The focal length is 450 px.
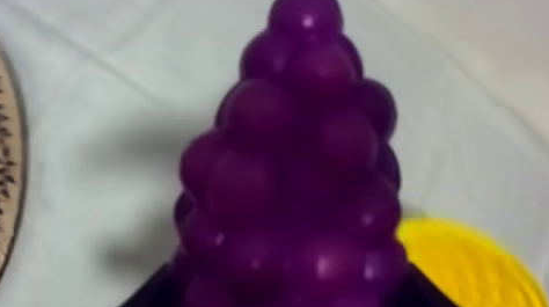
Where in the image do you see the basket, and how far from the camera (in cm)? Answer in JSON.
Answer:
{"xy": [476, 284], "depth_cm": 30.4}

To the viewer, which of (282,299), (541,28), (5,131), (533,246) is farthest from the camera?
(533,246)

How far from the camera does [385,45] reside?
0.384 meters

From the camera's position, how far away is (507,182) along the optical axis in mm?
383

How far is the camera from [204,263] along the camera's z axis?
100mm

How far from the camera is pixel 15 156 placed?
291 mm

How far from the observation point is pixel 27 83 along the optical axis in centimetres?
31.3

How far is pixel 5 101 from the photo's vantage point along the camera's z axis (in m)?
0.297

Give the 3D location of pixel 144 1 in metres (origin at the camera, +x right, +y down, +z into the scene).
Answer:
(-0.108, -0.125, 0.346)

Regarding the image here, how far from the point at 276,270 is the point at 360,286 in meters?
0.020

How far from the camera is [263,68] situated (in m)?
0.106

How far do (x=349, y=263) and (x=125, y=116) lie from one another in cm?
26.7

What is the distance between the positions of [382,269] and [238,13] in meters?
0.301

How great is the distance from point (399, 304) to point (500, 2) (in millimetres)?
319

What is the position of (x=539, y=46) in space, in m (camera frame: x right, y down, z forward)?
(0.228, -0.096, 0.337)

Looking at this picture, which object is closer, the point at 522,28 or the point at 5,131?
the point at 5,131

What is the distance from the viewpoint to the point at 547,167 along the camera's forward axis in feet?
1.302

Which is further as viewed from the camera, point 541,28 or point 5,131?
point 541,28
